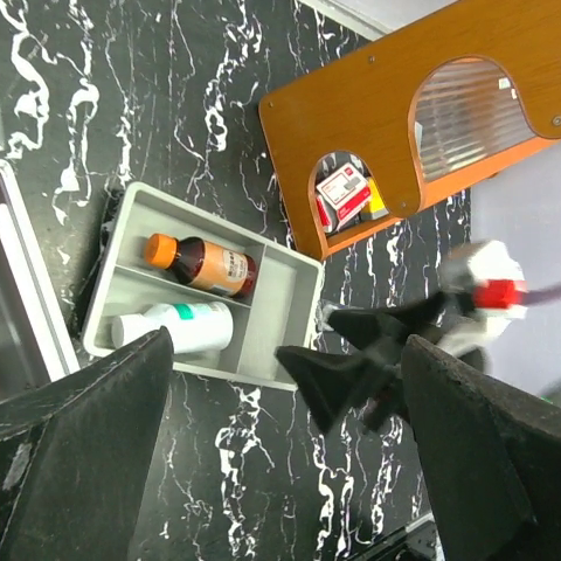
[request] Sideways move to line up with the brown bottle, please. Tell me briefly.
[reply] From here, 7.5 centimetres to the left.
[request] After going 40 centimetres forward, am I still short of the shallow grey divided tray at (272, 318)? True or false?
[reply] false
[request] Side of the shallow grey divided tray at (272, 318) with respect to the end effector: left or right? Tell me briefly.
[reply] Hmm, left.
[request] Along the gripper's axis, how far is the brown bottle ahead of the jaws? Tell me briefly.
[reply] Roughly 18.8 centimetres ahead of the tips.
